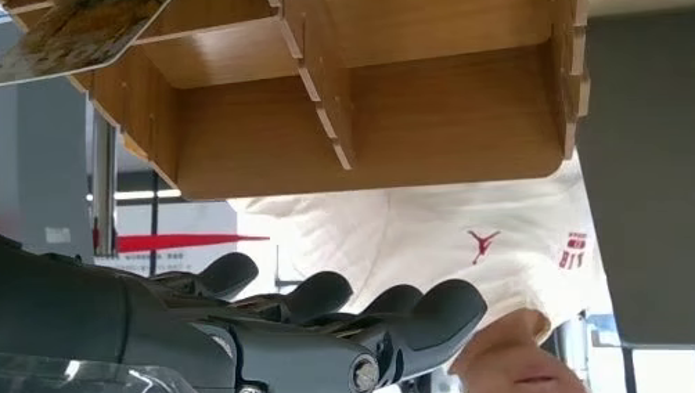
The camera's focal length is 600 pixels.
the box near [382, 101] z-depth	30 centimetres.
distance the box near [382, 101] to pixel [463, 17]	6 centimetres.
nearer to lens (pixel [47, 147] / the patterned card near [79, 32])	The patterned card near [79, 32].
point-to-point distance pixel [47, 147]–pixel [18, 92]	12 centimetres.
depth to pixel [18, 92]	111 centimetres.
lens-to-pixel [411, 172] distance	29 centimetres.
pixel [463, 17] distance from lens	27 centimetres.
